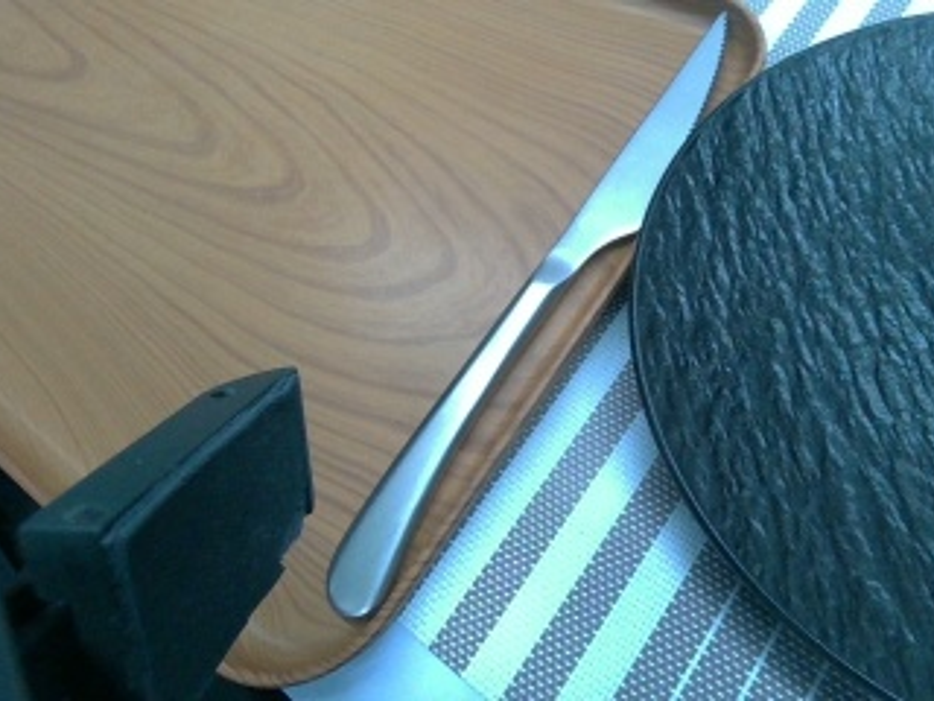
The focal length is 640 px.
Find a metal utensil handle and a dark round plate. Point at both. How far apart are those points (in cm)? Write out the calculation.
Metal utensil handle: pixel (363, 565), depth ≈ 16.5 cm
Dark round plate: pixel (912, 226), depth ≈ 18.1 cm
Offset across the image ≈ 17.7 cm
Depth offset = 18.1 - 16.5 = 1.6 cm
Straight-line distance = sqrt(offset across the image^2 + depth offset^2) = sqrt(17.7^2 + 1.6^2) = 17.8 cm
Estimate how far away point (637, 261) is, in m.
0.179
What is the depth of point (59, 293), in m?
0.227
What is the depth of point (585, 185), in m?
0.217
